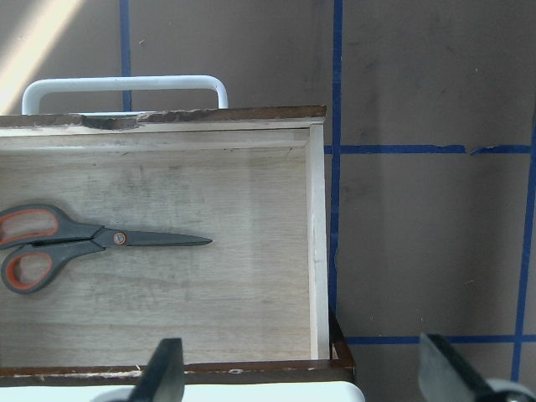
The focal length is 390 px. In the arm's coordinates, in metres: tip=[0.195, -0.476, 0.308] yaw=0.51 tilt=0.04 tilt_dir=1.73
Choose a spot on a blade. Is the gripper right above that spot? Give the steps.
Blade: at (109, 238)
Spot straight below the gripper: (282, 254)
Error right in the picture ~ -0.151 m
Error up in the picture ~ 0.018 m
Picture right, in the arm's axes = (cos(yaw), sin(yaw)) = (cos(0.51), sin(0.51)) = (0.873, 0.488)
Picture up, in the arm's axes = (-sin(yaw), cos(yaw)) = (-0.488, 0.873)
Move = error right * picture right + error up * picture up = -0.151 * (0.873, 0.488) + 0.018 * (-0.488, 0.873) = (-0.141, -0.058) m
Goal = tip + move = (0.195, -0.476) + (-0.141, -0.058) = (0.054, -0.534) m
Distance to move = sqrt((-0.141)**2 + (-0.058)**2) = 0.152 m
Lined up (within 0.02 m)? 0.152 >= 0.02, so no
